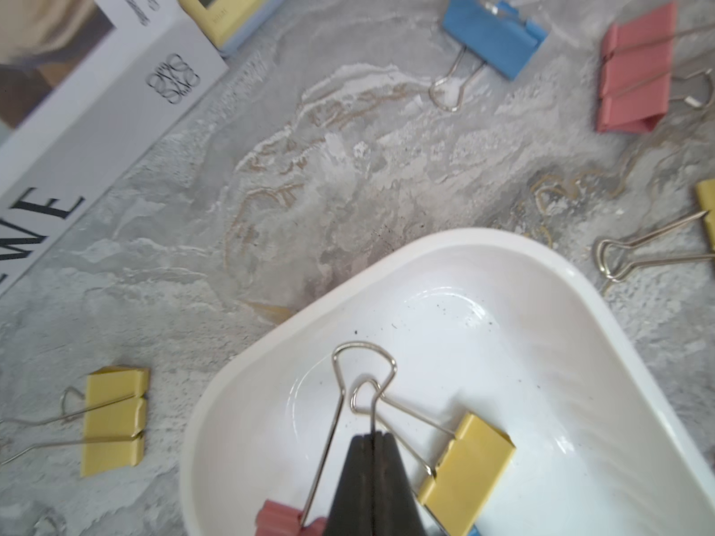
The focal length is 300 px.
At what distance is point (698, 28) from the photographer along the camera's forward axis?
0.150 meters

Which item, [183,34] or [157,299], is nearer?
[183,34]

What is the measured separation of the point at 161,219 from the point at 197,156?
40 millimetres

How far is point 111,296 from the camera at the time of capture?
18.5 cm

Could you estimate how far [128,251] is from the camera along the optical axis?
0.606 feet

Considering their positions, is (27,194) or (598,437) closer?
(598,437)

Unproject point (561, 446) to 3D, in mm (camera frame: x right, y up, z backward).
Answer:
(104, -85, -145)

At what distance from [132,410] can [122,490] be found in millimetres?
49

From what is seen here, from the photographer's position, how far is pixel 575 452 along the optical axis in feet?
0.472

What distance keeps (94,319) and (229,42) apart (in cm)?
17.0

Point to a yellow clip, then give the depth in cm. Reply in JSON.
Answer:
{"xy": [466, 469], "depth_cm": 14.2}

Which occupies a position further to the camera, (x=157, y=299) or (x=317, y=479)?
(x=157, y=299)

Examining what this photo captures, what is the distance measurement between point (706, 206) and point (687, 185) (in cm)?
1.3

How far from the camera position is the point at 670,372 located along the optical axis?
5.62 inches

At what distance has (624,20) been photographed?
15.4 centimetres

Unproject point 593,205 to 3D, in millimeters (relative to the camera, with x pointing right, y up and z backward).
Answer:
(124, 31, -152)

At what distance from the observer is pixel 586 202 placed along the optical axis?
0.499 ft

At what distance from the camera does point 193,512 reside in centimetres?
10.8
